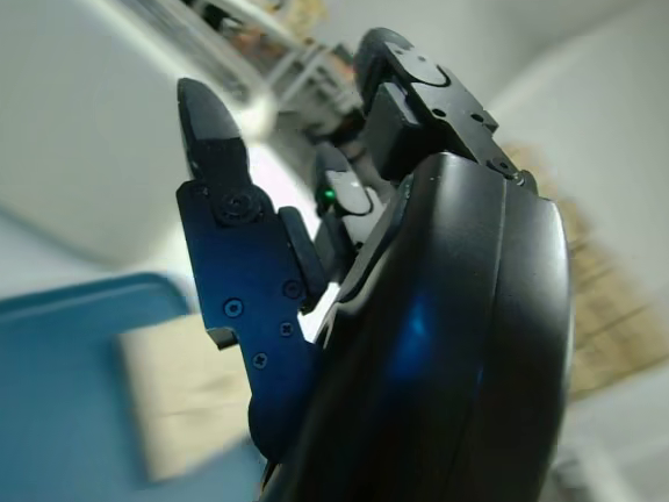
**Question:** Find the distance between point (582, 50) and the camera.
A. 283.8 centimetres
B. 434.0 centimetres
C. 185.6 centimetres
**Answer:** A

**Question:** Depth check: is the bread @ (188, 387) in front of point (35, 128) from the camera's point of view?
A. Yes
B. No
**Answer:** B

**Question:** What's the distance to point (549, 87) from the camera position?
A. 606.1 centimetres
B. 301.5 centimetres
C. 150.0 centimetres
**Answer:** B

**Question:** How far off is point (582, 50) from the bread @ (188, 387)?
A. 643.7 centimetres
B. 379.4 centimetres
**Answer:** B

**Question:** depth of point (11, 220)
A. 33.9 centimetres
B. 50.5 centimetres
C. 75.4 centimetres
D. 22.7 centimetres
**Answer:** D

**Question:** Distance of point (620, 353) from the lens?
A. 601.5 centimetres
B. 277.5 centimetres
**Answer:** B

